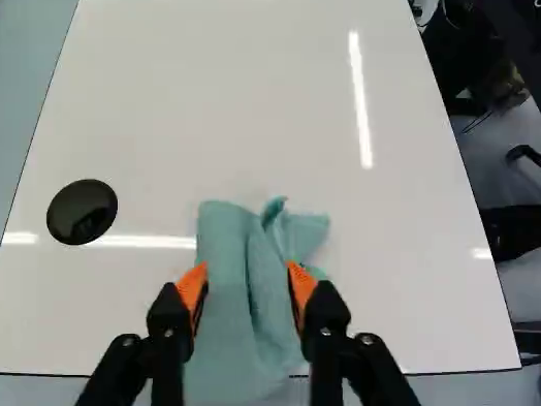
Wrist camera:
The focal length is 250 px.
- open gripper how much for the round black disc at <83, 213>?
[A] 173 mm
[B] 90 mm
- [B]
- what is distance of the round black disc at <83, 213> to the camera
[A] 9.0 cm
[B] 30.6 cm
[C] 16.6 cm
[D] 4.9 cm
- [B]
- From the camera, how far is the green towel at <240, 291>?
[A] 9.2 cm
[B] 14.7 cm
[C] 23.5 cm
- [C]
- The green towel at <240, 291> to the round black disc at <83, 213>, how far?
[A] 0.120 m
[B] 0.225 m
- [B]
